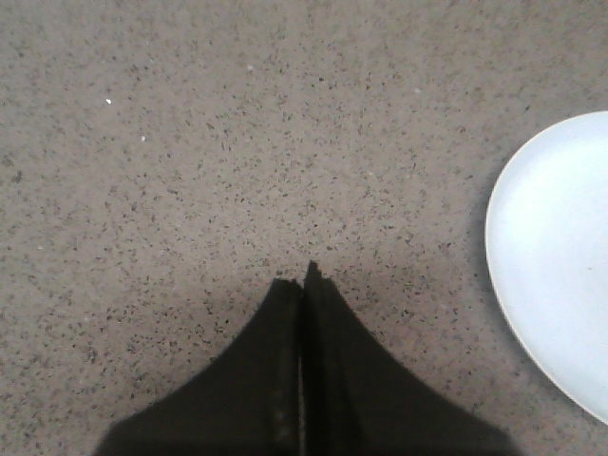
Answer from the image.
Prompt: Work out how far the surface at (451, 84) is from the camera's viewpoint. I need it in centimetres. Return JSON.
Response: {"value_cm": 31.1}

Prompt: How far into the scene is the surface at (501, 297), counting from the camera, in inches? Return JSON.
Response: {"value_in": 9.1}

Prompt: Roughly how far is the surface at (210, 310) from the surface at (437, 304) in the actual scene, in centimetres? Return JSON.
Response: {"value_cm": 12.1}

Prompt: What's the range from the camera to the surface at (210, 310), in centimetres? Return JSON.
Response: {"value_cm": 24.8}

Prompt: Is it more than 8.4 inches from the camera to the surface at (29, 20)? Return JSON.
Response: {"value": true}

